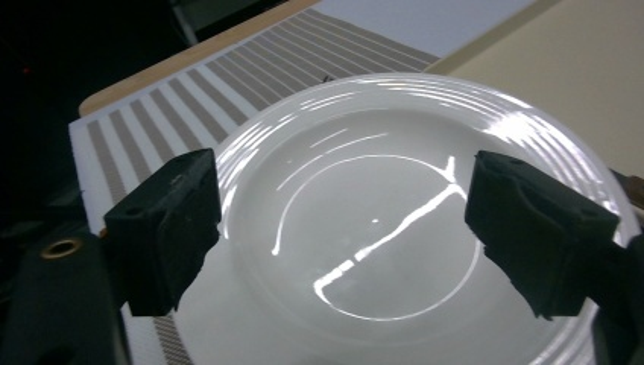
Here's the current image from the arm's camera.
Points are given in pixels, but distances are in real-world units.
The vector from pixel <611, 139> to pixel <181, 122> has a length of 13in.
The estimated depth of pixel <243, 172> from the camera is 8in.
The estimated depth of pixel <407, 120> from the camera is 8in.
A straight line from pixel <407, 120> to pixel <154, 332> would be 8in long.
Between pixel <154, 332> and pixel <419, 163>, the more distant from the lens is pixel <419, 163>.
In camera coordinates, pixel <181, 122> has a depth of 12in.
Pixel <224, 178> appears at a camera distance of 8in.
